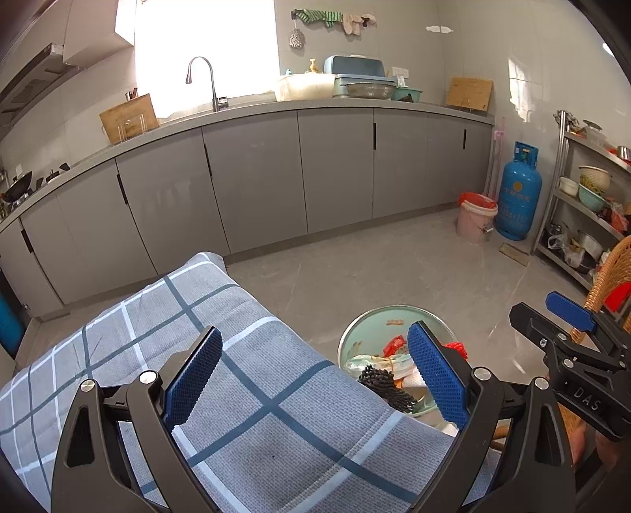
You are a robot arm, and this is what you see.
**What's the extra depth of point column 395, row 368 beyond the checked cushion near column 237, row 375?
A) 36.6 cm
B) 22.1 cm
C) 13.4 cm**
C

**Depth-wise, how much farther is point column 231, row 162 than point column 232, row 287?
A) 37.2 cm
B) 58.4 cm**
B

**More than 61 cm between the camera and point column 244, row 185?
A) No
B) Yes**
B

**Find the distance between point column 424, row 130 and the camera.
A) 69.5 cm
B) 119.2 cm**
B

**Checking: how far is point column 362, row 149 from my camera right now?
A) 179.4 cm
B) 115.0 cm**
B

